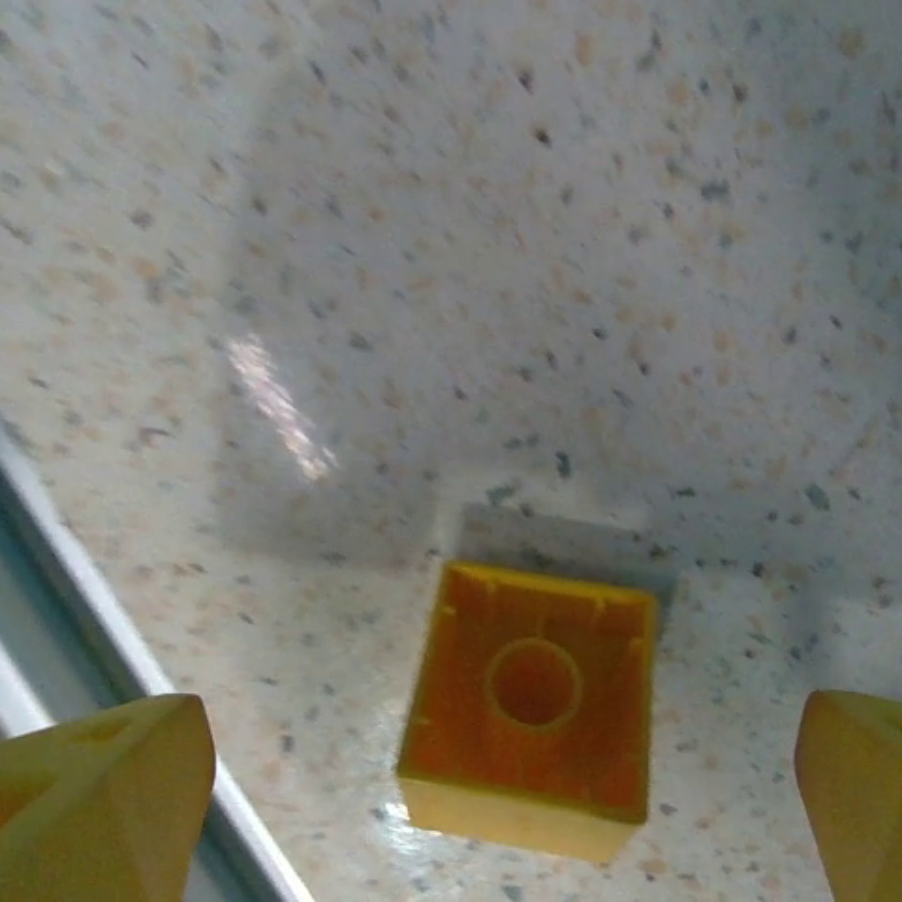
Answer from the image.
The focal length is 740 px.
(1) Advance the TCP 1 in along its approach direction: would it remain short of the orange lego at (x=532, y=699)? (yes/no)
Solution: No
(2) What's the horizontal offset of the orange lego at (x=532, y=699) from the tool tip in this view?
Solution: Right 0.2 in
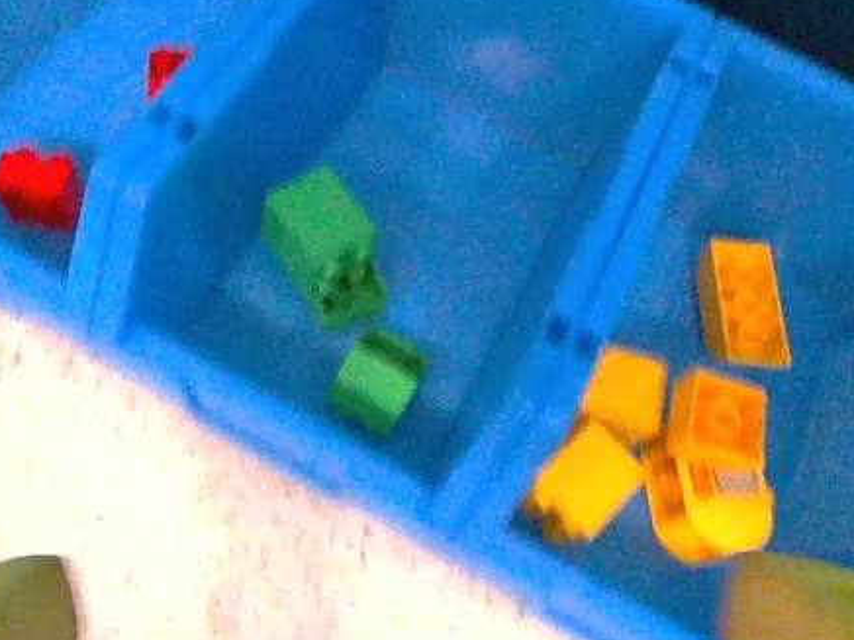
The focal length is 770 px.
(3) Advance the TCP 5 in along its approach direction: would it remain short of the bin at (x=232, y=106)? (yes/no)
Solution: Yes
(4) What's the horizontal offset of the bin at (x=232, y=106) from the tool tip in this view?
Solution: Left 2.3 in
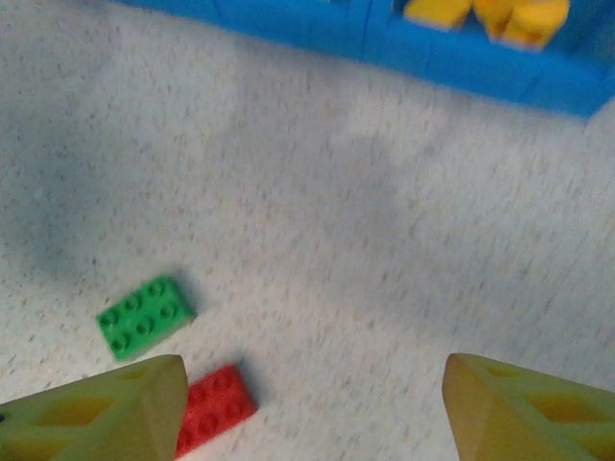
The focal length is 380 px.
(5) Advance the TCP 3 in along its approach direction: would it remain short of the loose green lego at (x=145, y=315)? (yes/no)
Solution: Yes
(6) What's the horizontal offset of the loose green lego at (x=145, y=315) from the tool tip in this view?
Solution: Left 3.9 in
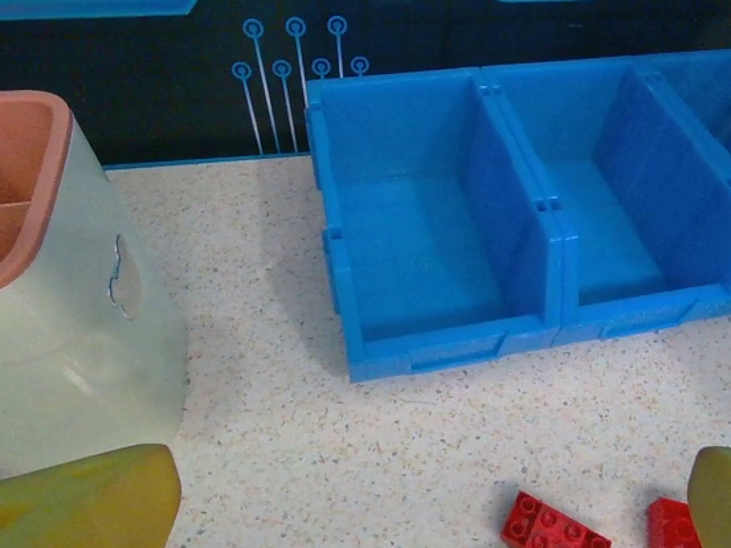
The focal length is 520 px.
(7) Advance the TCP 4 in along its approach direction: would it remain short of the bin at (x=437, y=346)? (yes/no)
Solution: Yes
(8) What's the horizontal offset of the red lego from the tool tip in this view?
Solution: Right 3.1 in
